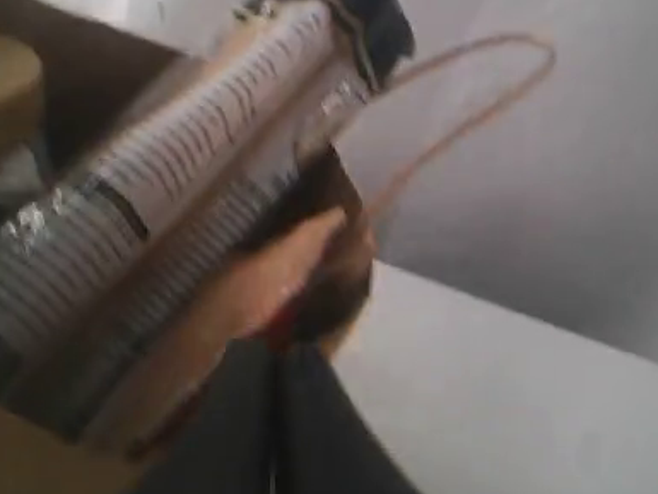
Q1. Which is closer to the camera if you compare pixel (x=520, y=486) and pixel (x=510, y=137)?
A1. Pixel (x=520, y=486).

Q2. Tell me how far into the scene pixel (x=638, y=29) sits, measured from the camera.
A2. 532 millimeters.

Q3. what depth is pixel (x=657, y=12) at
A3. 522 millimeters.

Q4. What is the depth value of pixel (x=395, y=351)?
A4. 529 millimeters.

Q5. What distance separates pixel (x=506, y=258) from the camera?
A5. 665 millimeters.

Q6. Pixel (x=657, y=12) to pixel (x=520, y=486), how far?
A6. 293 millimeters.

